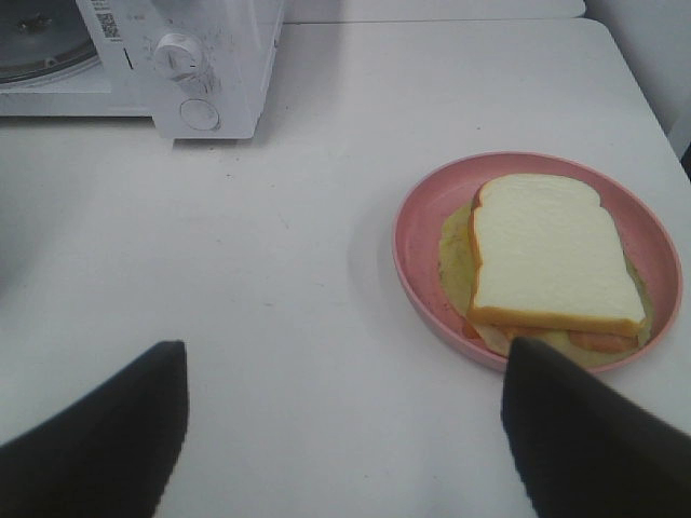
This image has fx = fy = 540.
From the camera's point of view, is the sandwich at (x=551, y=254) or the surface at (x=528, y=18) farther away? Answer: The surface at (x=528, y=18).
From the camera's point of view, is the round pink plate at (x=417, y=221) or the surface at (x=667, y=322) farther away? Answer: The round pink plate at (x=417, y=221).
From the camera's point of view, is the surface at (x=452, y=135) or the surface at (x=314, y=323) farther away? Answer: The surface at (x=452, y=135).
How far back from the lens is the surface at (x=297, y=329), in millimeters? Answer: 407 mm.
What's the z-distance of the surface at (x=634, y=216) from the camera, in millimeters? Answer: 436 mm.
